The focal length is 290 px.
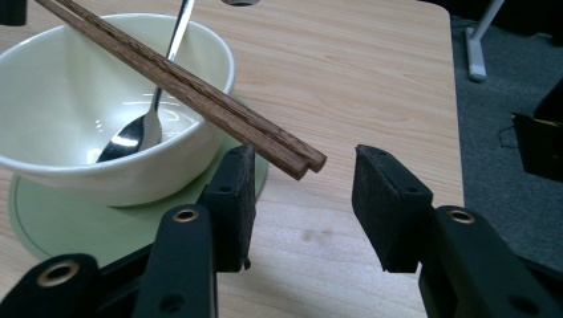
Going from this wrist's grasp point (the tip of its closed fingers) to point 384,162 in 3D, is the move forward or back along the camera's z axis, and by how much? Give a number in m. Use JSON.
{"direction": "back", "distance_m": 0.024}

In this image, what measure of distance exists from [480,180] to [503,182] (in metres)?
0.085

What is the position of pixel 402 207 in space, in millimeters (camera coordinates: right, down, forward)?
(31, 12, 72)

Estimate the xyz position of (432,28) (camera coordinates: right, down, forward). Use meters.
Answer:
(0.172, -0.148, 0.326)

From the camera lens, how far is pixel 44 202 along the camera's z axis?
0.553 ft

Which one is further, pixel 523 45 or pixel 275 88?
pixel 523 45

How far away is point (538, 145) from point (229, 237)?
4.693 feet

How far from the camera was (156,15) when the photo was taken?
17.8 centimetres

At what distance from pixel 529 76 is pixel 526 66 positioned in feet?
0.271

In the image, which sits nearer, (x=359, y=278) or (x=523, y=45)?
(x=359, y=278)

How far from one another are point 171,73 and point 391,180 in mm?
103

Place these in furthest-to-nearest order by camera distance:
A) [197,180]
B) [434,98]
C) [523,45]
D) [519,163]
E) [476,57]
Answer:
[523,45] > [476,57] > [519,163] > [434,98] > [197,180]

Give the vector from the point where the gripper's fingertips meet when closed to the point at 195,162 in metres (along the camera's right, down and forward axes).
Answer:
(-0.050, -0.005, 0.029)

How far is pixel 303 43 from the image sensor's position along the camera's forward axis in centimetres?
29.6

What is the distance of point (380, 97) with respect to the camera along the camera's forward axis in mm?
246

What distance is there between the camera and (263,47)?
0.288 metres

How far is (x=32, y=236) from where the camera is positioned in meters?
0.156

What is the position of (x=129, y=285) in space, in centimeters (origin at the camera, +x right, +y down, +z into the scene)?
(-3.4, 2.8, 6.4)

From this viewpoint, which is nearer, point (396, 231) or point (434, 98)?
point (396, 231)

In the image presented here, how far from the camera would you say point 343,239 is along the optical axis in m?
0.166

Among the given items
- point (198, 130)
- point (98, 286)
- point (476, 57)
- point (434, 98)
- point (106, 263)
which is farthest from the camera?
point (476, 57)

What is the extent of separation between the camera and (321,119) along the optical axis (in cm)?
22.6

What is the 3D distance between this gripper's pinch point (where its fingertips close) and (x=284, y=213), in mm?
68

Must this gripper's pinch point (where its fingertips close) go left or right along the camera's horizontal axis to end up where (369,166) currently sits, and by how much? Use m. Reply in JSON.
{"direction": "right", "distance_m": 0.019}

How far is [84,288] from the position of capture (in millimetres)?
52

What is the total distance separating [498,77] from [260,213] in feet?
5.528

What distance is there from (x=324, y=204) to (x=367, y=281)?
1.94 inches
